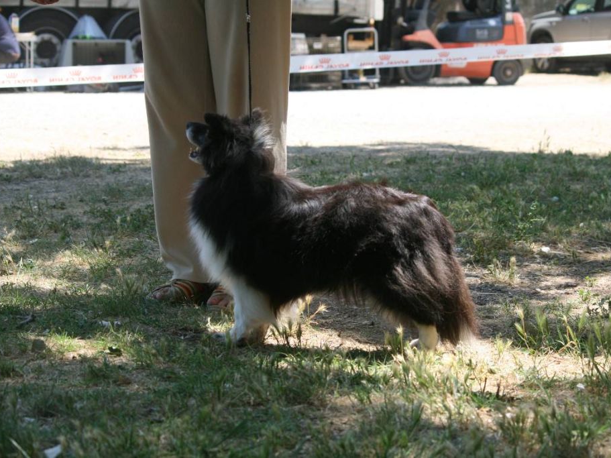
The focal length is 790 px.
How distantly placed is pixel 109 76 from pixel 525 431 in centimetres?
1321

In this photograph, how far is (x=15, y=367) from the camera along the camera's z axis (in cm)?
326

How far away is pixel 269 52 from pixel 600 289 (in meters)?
2.24

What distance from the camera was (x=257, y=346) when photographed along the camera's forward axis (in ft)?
12.0

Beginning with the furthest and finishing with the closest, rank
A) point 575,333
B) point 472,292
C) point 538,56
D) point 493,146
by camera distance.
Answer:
point 538,56
point 493,146
point 472,292
point 575,333

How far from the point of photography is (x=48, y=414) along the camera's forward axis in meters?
2.85

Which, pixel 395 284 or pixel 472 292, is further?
pixel 472 292

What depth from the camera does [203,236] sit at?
139 inches

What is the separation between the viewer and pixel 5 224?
5.83 m

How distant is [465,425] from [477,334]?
846 millimetres

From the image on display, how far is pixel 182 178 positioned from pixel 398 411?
6.54ft

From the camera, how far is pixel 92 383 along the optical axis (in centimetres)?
315

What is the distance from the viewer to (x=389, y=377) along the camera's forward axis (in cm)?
310

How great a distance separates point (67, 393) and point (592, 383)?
6.51 ft

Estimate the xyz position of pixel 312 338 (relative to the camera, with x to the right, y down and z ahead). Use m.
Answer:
(0.03, 0.53, 3.84)

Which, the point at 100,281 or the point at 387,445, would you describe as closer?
the point at 387,445

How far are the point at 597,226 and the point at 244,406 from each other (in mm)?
3395

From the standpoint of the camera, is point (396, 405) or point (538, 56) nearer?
point (396, 405)

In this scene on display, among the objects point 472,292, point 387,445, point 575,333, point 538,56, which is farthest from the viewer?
point 538,56

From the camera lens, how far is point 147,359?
337 cm

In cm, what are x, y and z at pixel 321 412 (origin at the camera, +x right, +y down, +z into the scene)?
(6, 67, 288)

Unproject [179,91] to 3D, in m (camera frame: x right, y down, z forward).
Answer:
(-0.66, -0.72, 4.11)

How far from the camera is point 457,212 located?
5772 millimetres
